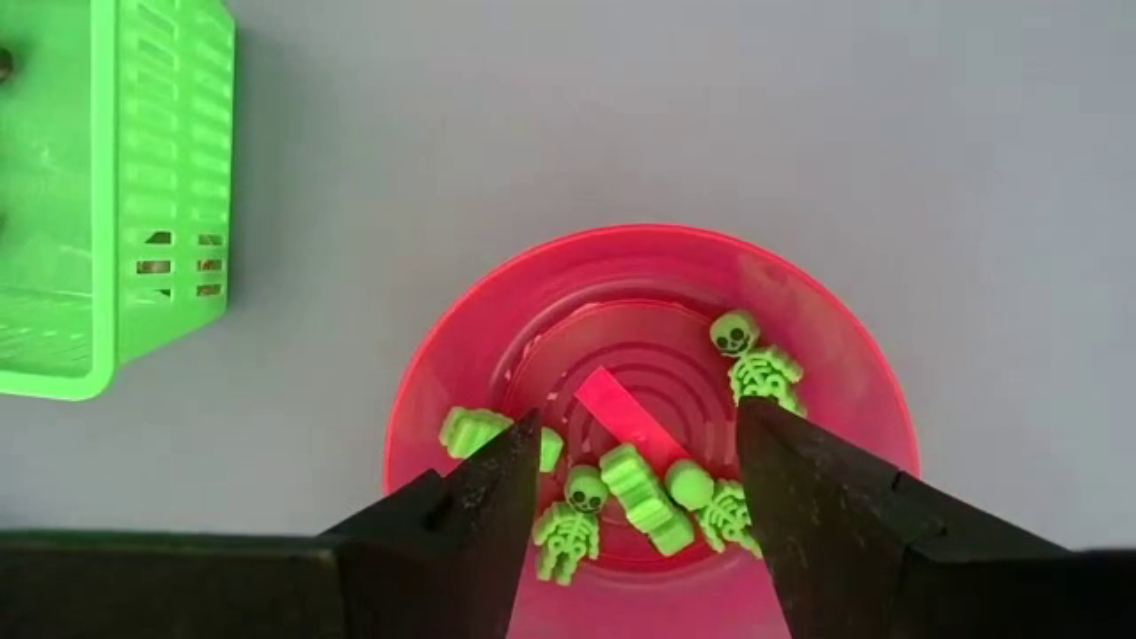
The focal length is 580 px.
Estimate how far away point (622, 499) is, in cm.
15.5
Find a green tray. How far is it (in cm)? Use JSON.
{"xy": [116, 94], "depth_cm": 11.6}
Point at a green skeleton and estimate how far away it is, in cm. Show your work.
Position in the image: (565, 531)
Edges: (559, 582), (578, 465)
Size in the image = √((578 − 559)² + (582 − 465)²) = 119 px
Real size ≈ 3.5 cm
Distance from the camera = focal length × real size ÷ size in the image = 580 × 3.5 ÷ 119 = 17.1 cm
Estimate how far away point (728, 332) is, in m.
0.15
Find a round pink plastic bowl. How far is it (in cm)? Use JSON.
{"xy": [609, 299], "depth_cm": 16.3}
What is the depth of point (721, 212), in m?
0.17
